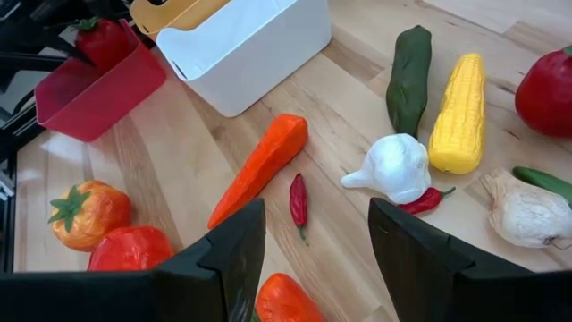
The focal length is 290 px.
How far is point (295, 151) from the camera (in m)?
0.304
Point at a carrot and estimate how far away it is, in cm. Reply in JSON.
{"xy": [260, 165], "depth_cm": 29.3}
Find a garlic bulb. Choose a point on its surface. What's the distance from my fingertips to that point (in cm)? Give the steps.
Where the fingertips would meet: pixel (317, 212), depth ≈ 10.9 cm
Garlic bulb: pixel (393, 168), depth ≈ 21.3 cm
Ahead = object depth - fingertip depth = 21.3 - 10.9 = 10.4 cm
Right of the fingertips ≈ 6.6 cm
Down from the fingertips ≈ -1.4 cm
Straight-line distance = sqrt(ahead^2 + right^2 + down^2) = sqrt(10.4^2 + 6.6^2 + (-1.4)^2) = 12.4 cm
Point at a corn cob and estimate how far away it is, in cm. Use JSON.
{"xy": [458, 111], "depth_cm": 23.5}
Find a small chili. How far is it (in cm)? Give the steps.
Position in the image: (299, 199)
Opposite edges: (298, 173), (298, 230)
Size in pixels = 230 - 173 = 57 px
True size ≈ 5.5 cm
Depth = focal length * true size / size in pixels = 290 * 5.5 / 57 = 28.0 cm
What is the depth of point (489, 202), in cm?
22.6
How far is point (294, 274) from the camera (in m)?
0.253
